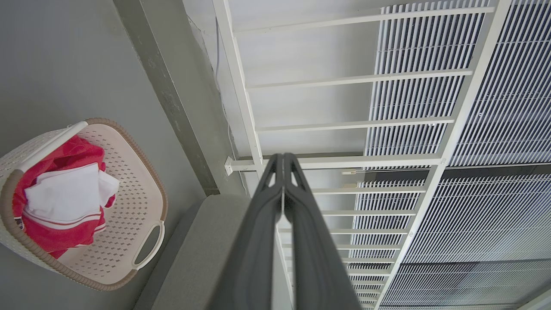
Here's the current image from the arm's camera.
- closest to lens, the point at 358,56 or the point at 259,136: The point at 358,56.
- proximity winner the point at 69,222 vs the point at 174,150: The point at 69,222.
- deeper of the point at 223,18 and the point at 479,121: The point at 479,121.
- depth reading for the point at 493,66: 725 mm.
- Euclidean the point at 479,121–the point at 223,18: 1085 mm.
